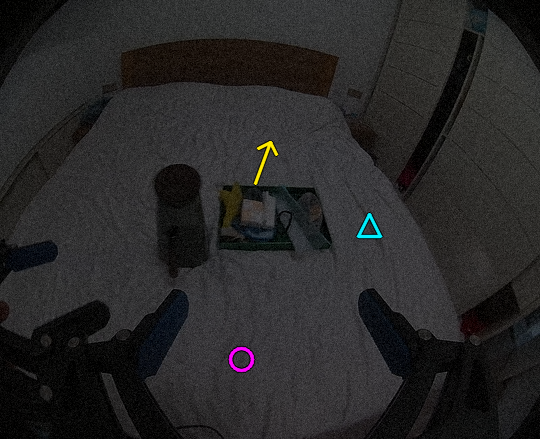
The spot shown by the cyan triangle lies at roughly 0.68 m from the camera.
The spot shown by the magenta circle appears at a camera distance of 0.35 m.
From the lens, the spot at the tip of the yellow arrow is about 0.93 m away.
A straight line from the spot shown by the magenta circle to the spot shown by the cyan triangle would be 0.57 m long.
